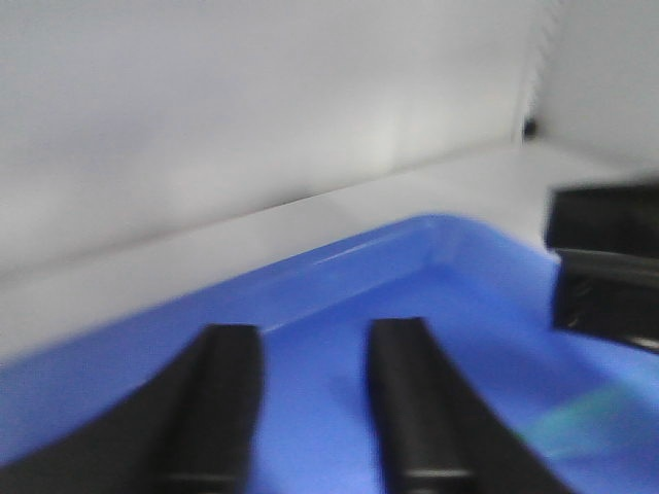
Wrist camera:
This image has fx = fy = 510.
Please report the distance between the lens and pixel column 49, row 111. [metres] 0.328 m
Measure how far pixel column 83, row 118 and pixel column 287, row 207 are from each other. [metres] 0.174 m
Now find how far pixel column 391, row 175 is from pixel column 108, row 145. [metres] 0.277 m
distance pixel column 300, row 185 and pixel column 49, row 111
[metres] 0.210 m
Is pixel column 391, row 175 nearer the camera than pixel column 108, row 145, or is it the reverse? pixel column 108, row 145
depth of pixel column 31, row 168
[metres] 0.335 m
